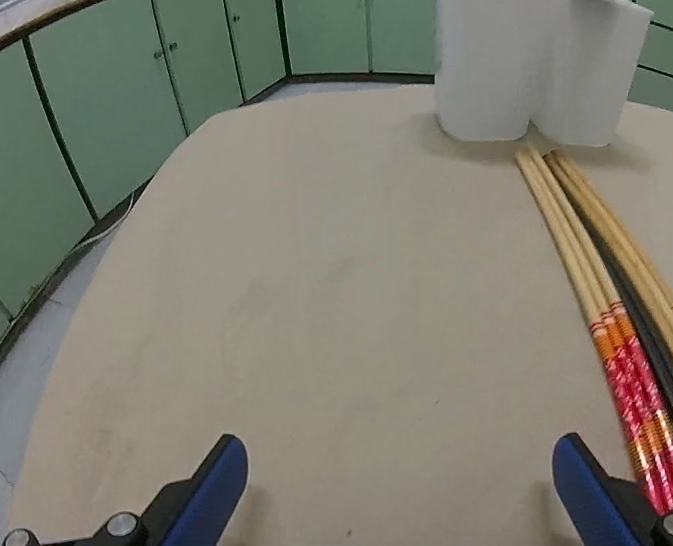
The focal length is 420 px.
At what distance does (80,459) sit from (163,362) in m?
0.058

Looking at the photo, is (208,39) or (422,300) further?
(208,39)

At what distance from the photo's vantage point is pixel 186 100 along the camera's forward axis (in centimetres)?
146.3

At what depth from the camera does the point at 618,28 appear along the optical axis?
0.193 metres

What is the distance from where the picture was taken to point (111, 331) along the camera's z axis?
189 mm

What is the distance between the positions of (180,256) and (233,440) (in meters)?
0.142

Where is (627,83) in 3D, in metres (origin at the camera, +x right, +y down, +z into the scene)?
(0.201, -0.149, 0.228)

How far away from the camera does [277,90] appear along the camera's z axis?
2085 mm

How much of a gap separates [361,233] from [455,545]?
15.2 cm

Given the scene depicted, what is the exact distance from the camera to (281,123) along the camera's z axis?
344 millimetres

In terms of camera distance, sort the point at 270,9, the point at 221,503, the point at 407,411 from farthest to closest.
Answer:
the point at 270,9
the point at 407,411
the point at 221,503

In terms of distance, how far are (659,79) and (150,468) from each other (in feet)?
7.098

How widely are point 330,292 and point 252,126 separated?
0.760 ft

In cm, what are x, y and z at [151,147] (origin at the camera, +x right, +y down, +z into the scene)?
(-68.1, -46.7, 137.5)

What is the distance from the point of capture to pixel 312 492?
120 millimetres

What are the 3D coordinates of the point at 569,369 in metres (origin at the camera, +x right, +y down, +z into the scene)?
(0.087, 0.035, 0.137)

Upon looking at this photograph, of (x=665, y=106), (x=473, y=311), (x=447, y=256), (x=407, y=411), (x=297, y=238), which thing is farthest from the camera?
(x=665, y=106)

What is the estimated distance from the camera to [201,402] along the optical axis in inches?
5.98

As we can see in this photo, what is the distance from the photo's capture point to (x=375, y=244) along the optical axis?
204 mm

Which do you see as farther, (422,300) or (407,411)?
(422,300)

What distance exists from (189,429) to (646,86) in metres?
2.131

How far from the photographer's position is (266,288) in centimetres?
19.3

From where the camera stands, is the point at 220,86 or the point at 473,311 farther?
the point at 220,86
